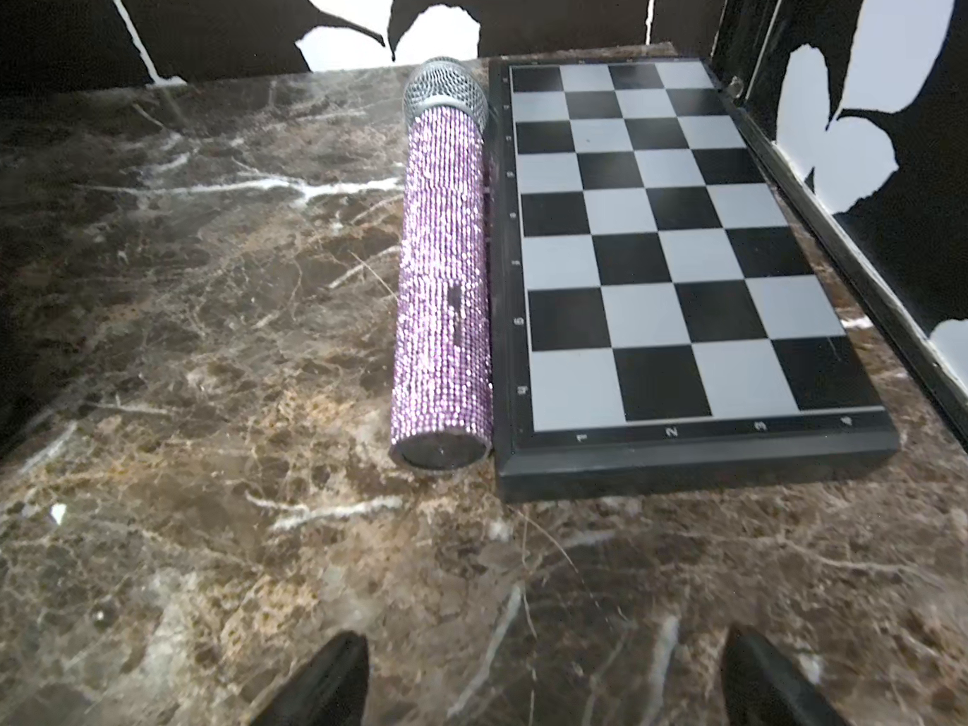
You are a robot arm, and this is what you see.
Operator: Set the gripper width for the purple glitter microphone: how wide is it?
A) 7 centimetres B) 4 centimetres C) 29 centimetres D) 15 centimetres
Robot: B) 4 centimetres
